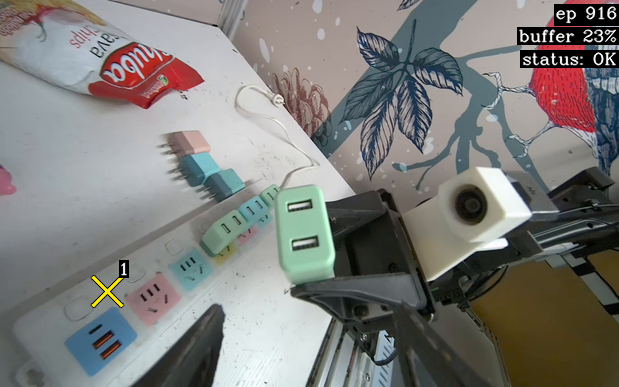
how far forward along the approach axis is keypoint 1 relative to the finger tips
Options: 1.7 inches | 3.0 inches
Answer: 3.0 inches
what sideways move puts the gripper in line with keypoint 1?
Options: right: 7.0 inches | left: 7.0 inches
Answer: left: 7.0 inches
